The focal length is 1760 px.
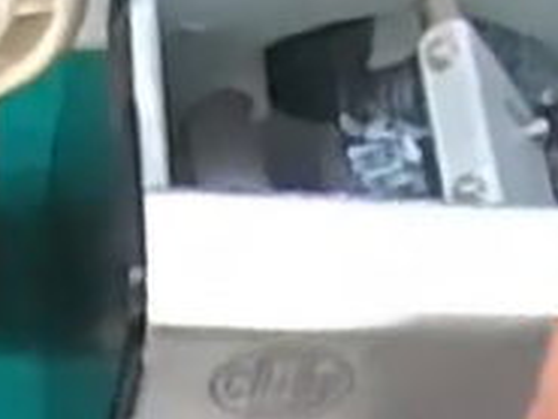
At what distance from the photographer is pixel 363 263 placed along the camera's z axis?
0.28 m

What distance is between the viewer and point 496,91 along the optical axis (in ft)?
1.08

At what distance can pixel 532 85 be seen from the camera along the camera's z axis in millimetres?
362

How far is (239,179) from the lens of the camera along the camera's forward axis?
389 millimetres

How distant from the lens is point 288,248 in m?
0.27

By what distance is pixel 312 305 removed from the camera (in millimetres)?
270

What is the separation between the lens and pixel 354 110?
36.8 cm

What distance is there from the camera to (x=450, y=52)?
1.039 ft
